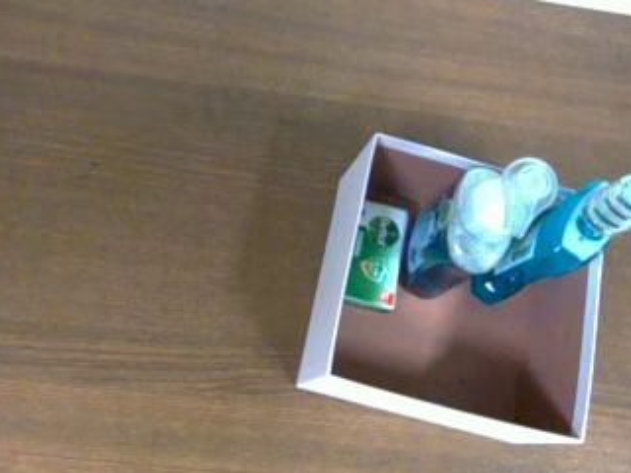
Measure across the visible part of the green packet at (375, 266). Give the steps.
Actual size: about 8.9 cm
Edges: (368, 306), (387, 205)
Size in the image = sqrt((387 - 368)^2 + (306 - 205)^2) = 103 px
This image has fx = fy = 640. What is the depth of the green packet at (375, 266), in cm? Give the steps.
Distance = focal length * actual size / size in the image = 640 * 8.9 / 103 = 55.3 cm
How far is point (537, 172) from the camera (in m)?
0.404
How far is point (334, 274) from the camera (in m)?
0.490
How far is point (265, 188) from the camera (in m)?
0.563
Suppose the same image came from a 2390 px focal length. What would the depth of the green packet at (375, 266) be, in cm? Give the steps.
Distance = focal length * actual size / size in the image = 2390 * 8.9 / 103 = 206.5 cm
